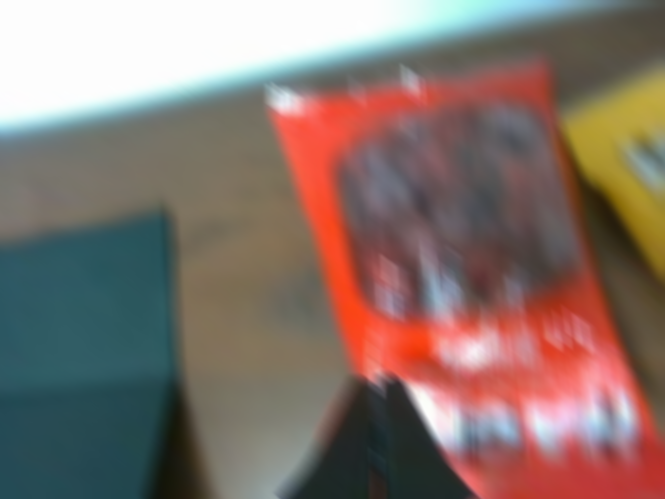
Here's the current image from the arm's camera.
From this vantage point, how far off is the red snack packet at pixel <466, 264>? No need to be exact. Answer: 147 mm
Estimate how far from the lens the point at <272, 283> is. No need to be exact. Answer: 204 mm
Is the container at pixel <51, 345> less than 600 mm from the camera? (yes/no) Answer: yes
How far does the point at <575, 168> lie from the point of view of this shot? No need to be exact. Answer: 167 mm
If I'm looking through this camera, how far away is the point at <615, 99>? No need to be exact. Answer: 156 mm
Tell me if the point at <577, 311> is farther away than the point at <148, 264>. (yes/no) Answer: no
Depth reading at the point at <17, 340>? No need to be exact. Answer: 244 mm
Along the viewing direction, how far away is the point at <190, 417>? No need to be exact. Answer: 208 mm
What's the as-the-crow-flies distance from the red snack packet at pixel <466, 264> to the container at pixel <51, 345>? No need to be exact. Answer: 210 mm
